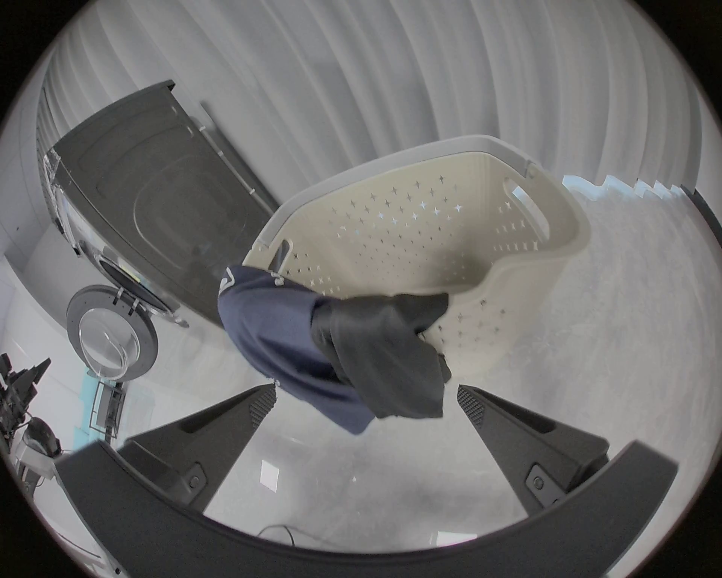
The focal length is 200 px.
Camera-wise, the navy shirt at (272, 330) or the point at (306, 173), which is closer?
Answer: The navy shirt at (272, 330)
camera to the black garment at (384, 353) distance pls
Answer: Around 0.153m
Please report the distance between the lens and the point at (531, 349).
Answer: Around 0.320m
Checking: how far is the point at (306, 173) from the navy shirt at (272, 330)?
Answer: Around 0.696m
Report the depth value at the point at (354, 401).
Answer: Around 0.273m
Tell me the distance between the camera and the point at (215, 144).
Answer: Around 0.401m
